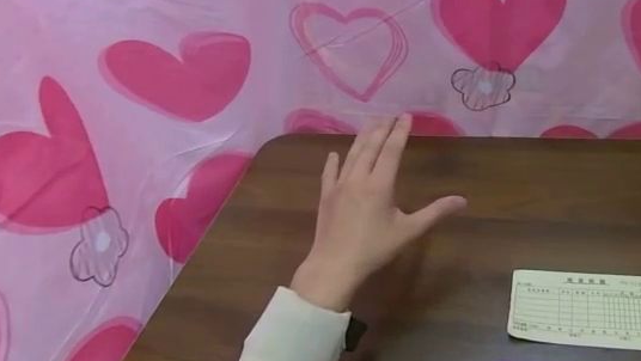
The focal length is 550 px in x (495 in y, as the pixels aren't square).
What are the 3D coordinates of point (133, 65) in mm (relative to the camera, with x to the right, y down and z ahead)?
(-197, -143, 681)

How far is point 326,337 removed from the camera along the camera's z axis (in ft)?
1.555

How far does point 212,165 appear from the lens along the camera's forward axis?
2.714 feet

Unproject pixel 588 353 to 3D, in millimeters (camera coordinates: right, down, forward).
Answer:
(246, 184, 501)

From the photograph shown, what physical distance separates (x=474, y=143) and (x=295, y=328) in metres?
0.390

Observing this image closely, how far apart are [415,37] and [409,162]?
0.637ft

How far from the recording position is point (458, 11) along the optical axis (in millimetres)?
601

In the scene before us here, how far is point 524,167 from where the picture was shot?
26.94 inches

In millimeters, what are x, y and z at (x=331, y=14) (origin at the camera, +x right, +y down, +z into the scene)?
(10, -223, 677)

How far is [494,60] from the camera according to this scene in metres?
0.633

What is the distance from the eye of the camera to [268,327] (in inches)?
19.11

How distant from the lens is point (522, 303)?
554 millimetres

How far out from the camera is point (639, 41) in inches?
21.07

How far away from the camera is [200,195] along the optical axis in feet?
2.760
